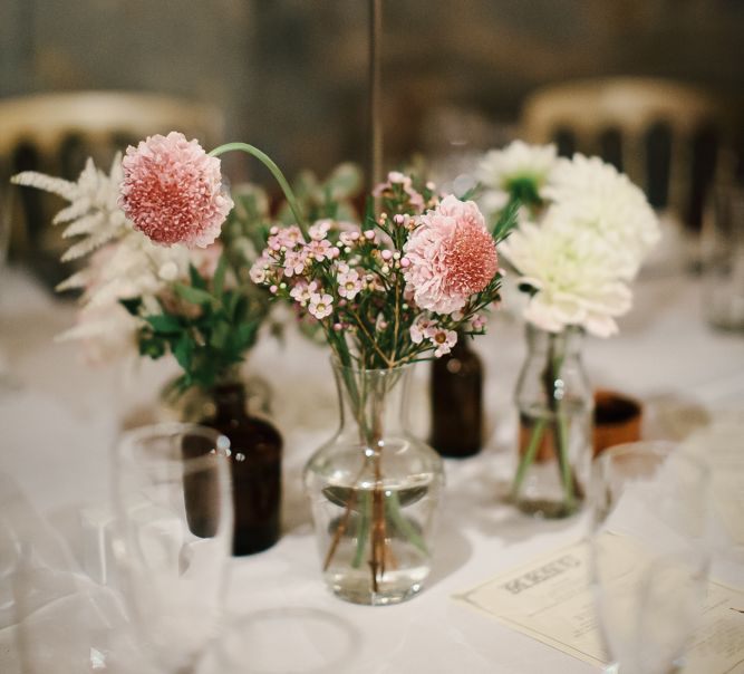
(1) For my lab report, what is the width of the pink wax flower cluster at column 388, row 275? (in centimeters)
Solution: 12.2 cm
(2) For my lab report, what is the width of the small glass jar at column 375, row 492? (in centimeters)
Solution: 7.1 cm
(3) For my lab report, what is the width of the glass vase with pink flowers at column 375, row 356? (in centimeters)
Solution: 12.5 cm
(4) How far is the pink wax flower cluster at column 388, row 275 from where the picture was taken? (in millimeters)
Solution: 689 mm
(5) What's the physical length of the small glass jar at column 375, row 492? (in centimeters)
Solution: 12.6 cm
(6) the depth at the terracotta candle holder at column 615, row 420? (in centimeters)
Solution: 92.9 cm
